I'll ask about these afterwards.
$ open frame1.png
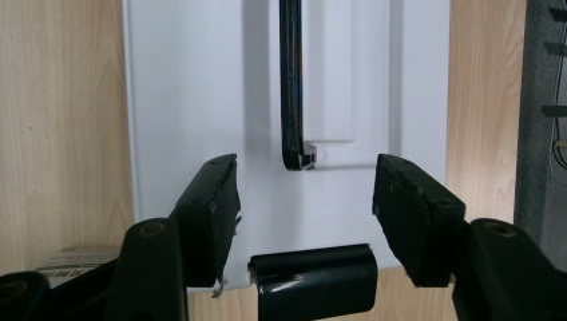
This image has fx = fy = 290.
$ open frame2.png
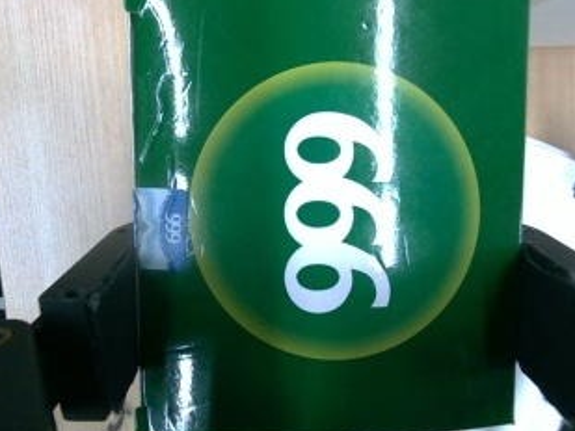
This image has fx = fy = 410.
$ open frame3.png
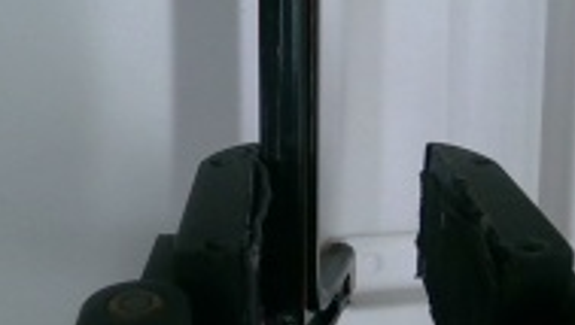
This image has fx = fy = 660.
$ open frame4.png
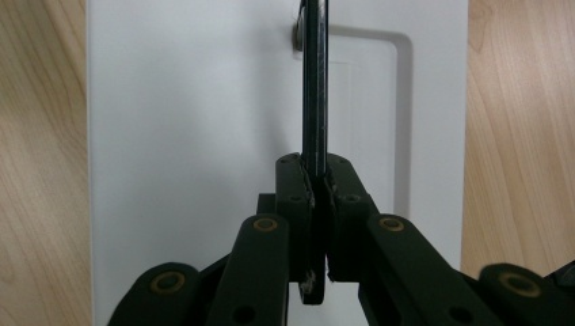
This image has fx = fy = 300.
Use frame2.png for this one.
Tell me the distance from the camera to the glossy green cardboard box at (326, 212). It's about 6.4 cm away.
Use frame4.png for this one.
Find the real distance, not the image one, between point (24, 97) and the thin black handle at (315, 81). They're about 14.3 cm apart.
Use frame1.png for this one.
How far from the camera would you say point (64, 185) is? Somewhere near 25.5 cm.
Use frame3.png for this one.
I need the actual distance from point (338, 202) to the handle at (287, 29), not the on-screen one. Around 5.8 cm, point to point.
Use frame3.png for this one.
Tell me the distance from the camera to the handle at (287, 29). I'd estimate 9.1 cm.
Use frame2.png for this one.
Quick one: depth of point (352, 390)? Around 6.8 cm.
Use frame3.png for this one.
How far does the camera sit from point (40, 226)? I'd say 13.0 cm.
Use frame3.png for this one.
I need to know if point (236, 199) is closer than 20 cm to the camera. yes
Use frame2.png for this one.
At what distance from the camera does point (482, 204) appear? About 6.7 cm from the camera.
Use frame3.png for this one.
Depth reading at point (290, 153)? Somewhere near 9.4 cm.
